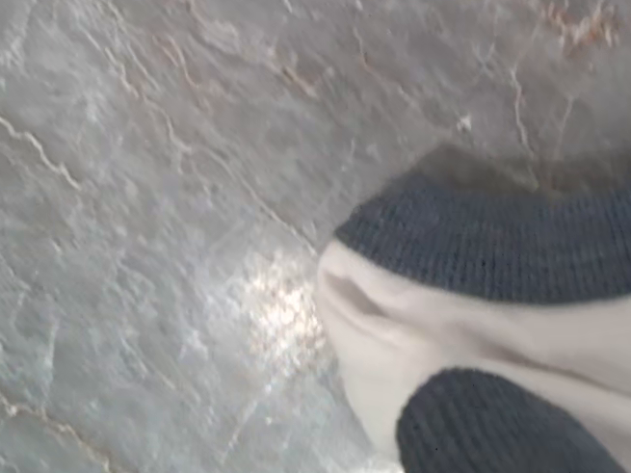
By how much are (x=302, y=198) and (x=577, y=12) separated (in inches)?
2.46

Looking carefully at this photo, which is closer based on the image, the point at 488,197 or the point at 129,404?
the point at 488,197

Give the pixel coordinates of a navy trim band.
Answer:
(491, 434)

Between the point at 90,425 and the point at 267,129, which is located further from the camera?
the point at 90,425

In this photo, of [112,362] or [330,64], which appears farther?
[112,362]

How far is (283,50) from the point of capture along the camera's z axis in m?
0.127

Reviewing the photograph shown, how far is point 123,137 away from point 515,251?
0.266 ft

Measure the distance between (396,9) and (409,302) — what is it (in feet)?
0.171

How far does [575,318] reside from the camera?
0.114 metres

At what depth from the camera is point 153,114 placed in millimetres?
137

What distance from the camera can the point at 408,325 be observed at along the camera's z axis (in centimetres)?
12.4

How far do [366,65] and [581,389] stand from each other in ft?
0.229

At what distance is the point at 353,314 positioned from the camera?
0.128 metres

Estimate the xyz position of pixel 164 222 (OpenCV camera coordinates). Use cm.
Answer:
(-2.9, -0.4, 14.0)

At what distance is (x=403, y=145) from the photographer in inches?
4.84

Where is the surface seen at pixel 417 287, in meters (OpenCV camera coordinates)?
(0.020, 0.009, 0.123)

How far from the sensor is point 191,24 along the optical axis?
0.132 m

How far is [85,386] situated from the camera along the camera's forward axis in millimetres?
151
